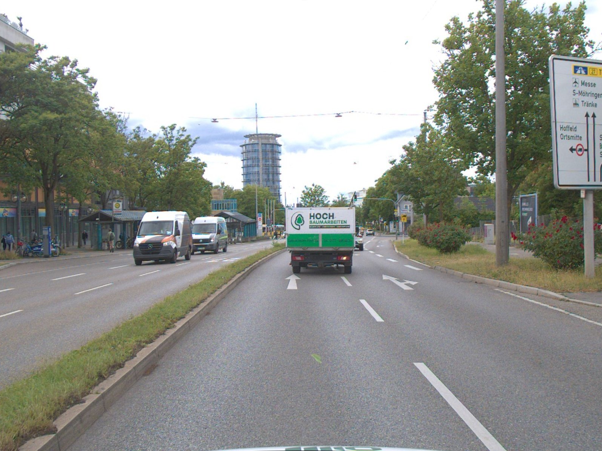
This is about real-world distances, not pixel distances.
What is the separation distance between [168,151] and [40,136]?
43.5 meters

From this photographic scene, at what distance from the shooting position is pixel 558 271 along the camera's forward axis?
55.9ft

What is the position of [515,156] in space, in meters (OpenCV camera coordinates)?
(7.54, -2.34, 21.36)

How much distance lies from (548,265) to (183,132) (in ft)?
203

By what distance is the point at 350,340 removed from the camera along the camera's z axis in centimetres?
824

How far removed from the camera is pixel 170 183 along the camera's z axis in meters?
73.3

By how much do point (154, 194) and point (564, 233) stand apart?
66.5m

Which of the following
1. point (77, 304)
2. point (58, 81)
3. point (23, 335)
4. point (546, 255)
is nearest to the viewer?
point (23, 335)

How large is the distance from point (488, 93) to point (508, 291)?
29.5 ft

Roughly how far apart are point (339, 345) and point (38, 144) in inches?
1422

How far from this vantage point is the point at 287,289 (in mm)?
15080

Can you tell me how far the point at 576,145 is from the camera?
14.5 metres

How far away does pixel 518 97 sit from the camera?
19424mm

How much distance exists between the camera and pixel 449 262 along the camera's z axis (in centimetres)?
2457

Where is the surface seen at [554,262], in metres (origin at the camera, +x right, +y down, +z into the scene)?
(7.06, 0.98, 16.90)

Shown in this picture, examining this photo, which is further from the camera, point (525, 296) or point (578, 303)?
point (525, 296)

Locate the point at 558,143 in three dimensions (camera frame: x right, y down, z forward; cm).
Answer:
(605, -185, 1427)

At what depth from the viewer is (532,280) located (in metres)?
14.9

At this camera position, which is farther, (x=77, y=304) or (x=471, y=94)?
(x=471, y=94)

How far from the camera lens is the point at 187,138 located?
75.8 meters

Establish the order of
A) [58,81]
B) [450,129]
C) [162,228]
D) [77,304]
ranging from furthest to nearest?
[58,81]
[162,228]
[450,129]
[77,304]

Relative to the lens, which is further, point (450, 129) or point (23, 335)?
point (450, 129)

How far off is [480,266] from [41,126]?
81.4 ft
